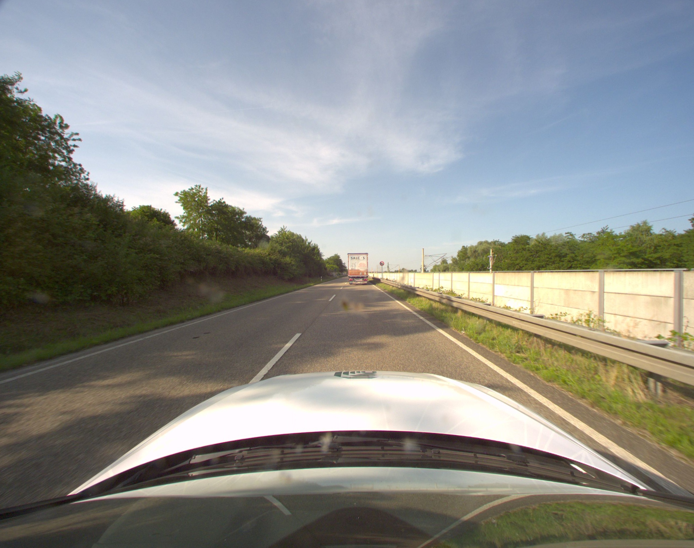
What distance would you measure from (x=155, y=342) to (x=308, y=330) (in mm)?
3464

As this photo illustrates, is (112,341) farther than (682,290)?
No

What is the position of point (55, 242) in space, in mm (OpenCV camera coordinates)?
(-10382, -1035, 9084)

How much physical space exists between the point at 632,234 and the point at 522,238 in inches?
863

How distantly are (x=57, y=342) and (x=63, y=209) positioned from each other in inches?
286

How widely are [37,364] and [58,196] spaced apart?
33.3 feet

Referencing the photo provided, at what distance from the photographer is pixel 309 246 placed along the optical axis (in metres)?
56.3

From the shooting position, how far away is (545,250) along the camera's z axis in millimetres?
64911

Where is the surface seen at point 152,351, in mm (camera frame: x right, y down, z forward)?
(-3969, 1549, 5167)

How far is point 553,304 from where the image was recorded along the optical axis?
16068 millimetres

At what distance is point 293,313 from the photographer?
10.0 meters

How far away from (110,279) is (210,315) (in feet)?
12.6

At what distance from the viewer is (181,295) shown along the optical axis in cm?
1407

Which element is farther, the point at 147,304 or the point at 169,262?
the point at 169,262

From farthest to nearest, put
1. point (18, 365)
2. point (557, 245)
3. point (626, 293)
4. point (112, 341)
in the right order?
point (557, 245) > point (626, 293) > point (112, 341) > point (18, 365)

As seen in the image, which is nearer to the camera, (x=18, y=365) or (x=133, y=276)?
(x=18, y=365)

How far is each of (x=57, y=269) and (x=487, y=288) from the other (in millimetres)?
27195

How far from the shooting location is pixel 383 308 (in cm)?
1132

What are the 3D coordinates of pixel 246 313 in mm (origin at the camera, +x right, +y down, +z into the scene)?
(-4177, 1598, 10299)

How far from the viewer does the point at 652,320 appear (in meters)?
10.7

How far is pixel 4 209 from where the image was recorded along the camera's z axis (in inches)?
337

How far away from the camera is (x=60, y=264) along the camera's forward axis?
27.8 ft

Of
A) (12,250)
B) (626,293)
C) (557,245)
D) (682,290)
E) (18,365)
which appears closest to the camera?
(18,365)
